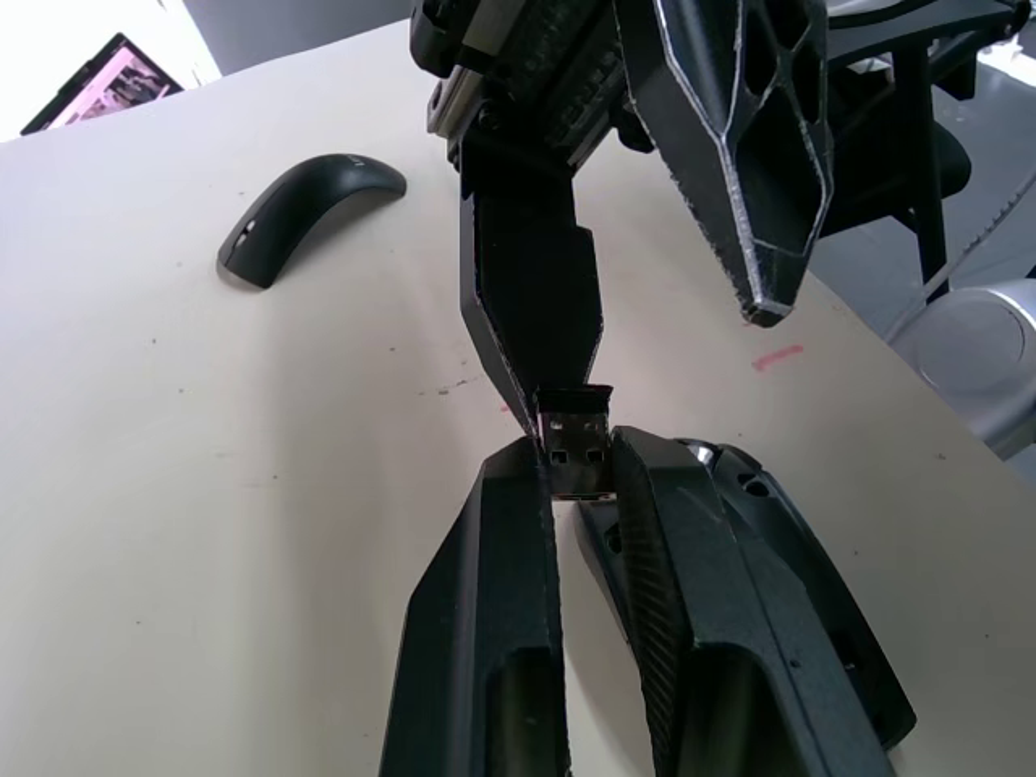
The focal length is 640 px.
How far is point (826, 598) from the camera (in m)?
0.15
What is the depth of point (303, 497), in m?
0.24
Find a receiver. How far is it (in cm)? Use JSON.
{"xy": [575, 442], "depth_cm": 10.3}
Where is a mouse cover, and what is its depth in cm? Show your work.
Pixel: (309, 216)
Endpoints: (223, 266), (377, 160)
Size in pixels = √((377 - 223)² + (266 - 160)²) = 187 px
Actual size ≈ 10.6 cm
Distance from the camera = focal length · actual size / size in pixels = 640 · 10.6 / 187 = 36.3 cm
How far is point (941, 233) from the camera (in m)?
0.79
